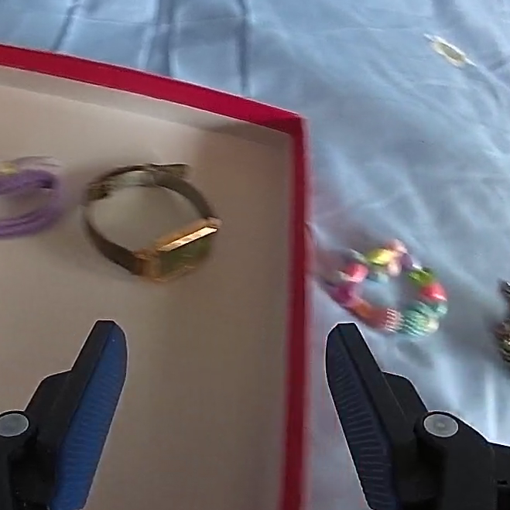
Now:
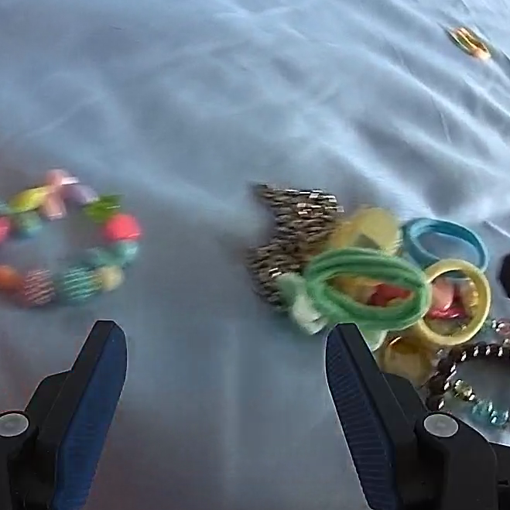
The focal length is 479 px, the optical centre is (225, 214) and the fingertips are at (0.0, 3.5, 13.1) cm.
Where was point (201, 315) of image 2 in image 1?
[476, 360]
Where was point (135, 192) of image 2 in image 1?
[440, 269]
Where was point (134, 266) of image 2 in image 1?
[442, 321]
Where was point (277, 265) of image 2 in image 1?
out of view
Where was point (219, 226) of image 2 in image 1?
[484, 305]
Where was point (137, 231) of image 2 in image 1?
[444, 297]
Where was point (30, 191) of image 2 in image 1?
[380, 250]
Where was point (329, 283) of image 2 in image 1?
out of view
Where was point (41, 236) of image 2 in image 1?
[385, 284]
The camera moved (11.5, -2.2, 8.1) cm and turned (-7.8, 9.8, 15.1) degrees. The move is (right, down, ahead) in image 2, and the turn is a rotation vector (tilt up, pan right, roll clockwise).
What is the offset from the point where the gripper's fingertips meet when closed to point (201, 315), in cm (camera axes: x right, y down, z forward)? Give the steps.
Same point in image 1: (476, 360)
Lens distortion: too large to triangulate
Depth ≈ 16.8 cm
Right of the camera = (x - centre x) * depth / focal length = (201 - 225) * 16.8 / 479 = -0.8 cm
Down from the camera = (y - centre y) * depth / focal length = (315 - 214) * 16.8 / 479 = 3.5 cm
Offset = (right, down, depth) - fingertips = (-0.8, 3.5, 16.8) - (0.0, 3.5, 13.1) = (-0.8, 0.0, 3.7) cm
Would the fingertips close on that exact spot? no
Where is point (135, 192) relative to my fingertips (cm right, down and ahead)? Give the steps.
Same point in image 1: (440, 269)
Lens distortion: too large to triangulate
Depth ≈ 19.2 cm
Right of the camera = (x - centre x) * depth / focal length = (135 - 225) * 19.2 / 479 = -3.6 cm
Down from the camera = (y - centre y) * depth / focal length = (192 - 214) * 19.2 / 479 = -0.9 cm
Offset = (right, down, depth) - fingertips = (-3.6, -0.9, 19.2) - (0.0, 3.5, 13.1) = (-3.6, -4.4, 6.1) cm
Would the fingertips close on that exact spot? no
